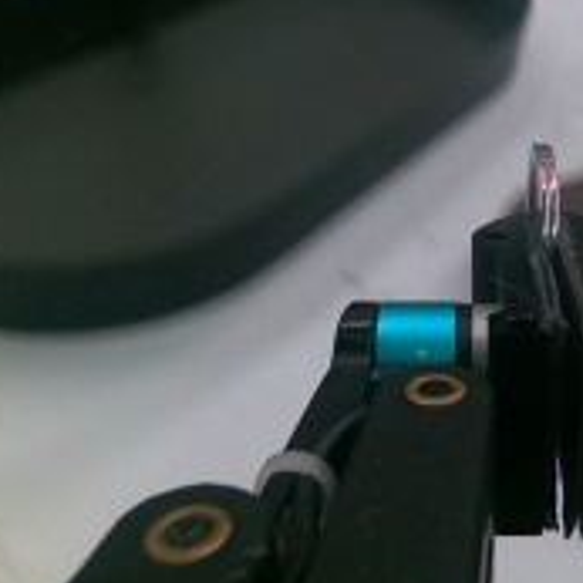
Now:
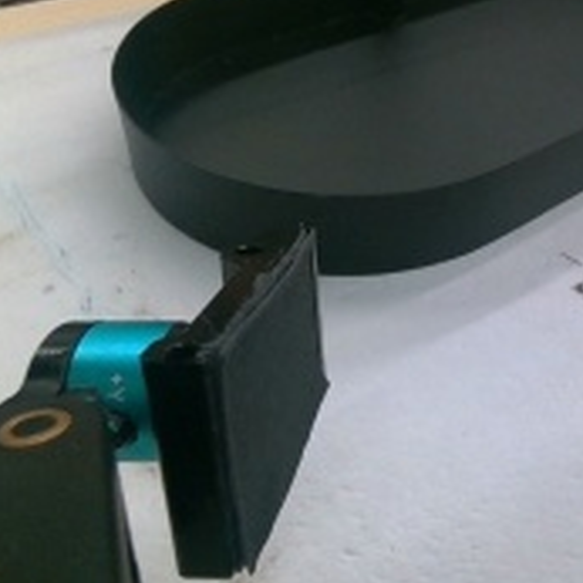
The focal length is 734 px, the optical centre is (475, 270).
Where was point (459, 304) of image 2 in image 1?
[243, 346]
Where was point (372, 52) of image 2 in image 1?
[122, 65]
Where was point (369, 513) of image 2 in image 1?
out of view
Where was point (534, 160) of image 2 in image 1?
[301, 188]
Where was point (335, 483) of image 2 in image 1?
hidden
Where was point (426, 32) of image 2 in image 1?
[181, 36]
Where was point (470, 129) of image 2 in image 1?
[238, 147]
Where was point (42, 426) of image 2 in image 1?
on the gripper
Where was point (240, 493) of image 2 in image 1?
on the gripper
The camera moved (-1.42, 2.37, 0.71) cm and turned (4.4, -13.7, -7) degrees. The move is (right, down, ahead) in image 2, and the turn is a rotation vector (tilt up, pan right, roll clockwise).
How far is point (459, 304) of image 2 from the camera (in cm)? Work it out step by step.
In image 1: (243, 346)
Lens distortion: small
With the camera's turn undone = (243, 346) rotated by (-4.4, 13.7, 7) degrees = (414, 381)
Disparity in y = 381 − 304 = 77 px
Pixels from centre = 381 − 270 = 111 px
Depth = (focal length × move down − pixels from centre × move ahead) ÷ disparity = (734 × 2.37 − 111 × 0.71) ÷ 77 = (1739.58 − 78.81) ÷ 77 = 1660.77 ÷ 77 = 21.6 cm
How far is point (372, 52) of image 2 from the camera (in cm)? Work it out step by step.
In image 1: (122, 65)
Lens distortion: small
With the camera's turn undone = (122, 65) rotated by (-4.4, 13.7, 7) degrees = (344, 110)
Disparity in y = 110 − 52 = 58 px
Pixels from centre = 110 − 270 = -160 px
Depth = (focal length × move down − pixels from centre × move ahead) ÷ disparity = (734 × 2.37 − (-160) × 0.71) ÷ 58 = (1739.58 − (-113.6)) ÷ 58 = 1853.18 ÷ 58 = 32.0 cm
